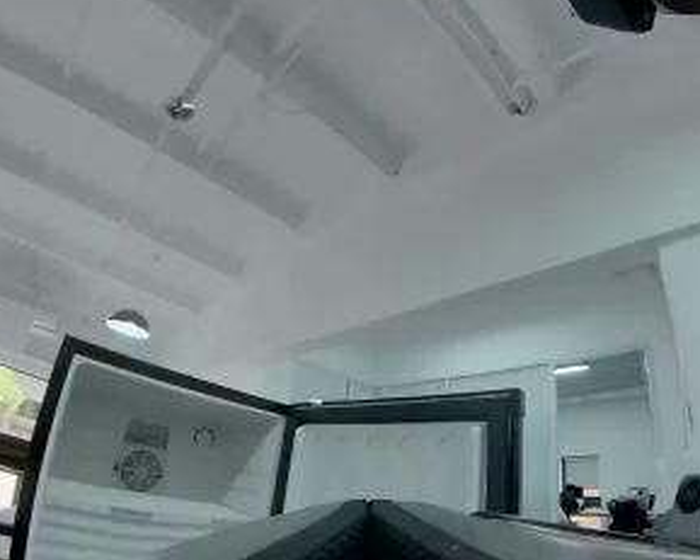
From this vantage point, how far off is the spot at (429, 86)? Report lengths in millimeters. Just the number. 3320
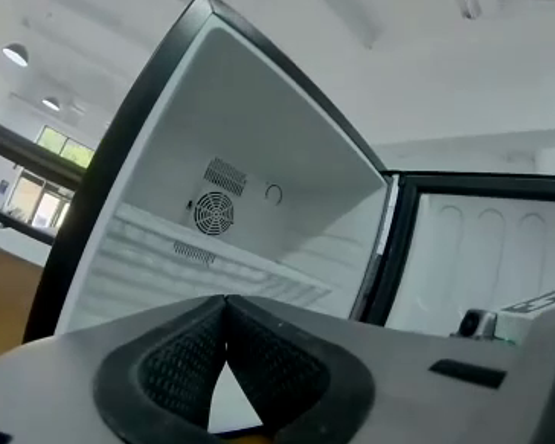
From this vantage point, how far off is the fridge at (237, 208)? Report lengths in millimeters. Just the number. 453
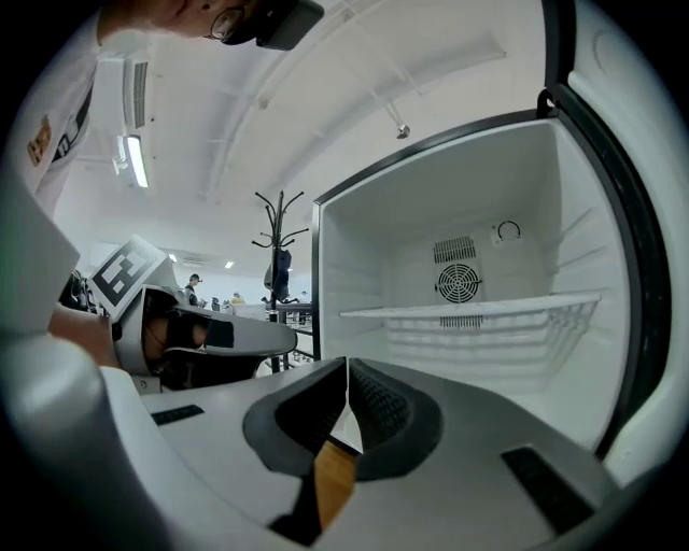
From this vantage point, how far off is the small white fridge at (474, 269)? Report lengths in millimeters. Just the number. 292
